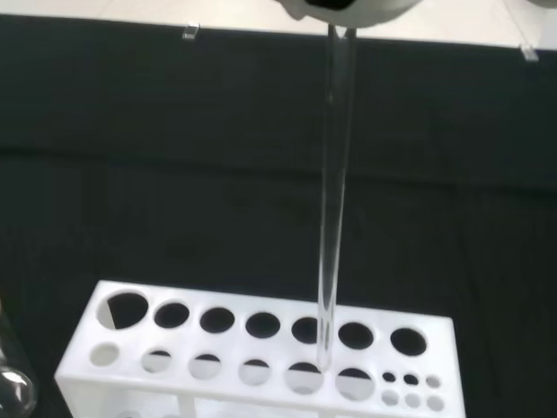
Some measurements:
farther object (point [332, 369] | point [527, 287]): Point [527, 287].
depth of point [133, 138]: 624 millimeters.
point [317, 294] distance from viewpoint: 468 millimeters.
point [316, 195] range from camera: 560 millimeters.
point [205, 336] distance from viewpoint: 328 millimeters.
